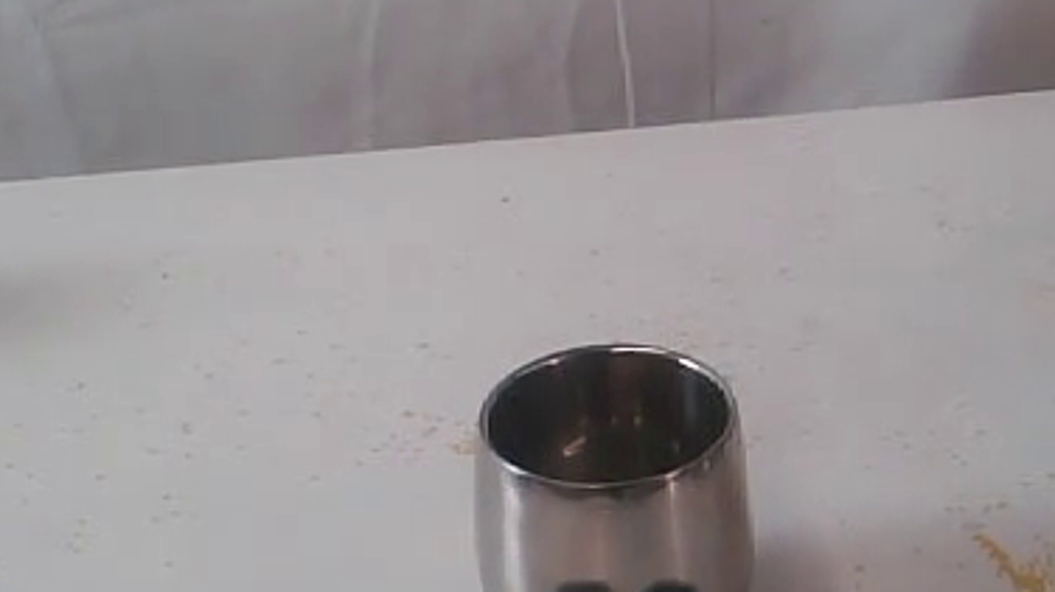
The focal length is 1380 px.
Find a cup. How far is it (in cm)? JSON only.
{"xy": [607, 461], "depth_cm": 38.6}
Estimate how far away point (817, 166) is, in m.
0.667
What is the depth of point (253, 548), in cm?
43.4
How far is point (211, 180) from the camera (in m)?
0.726
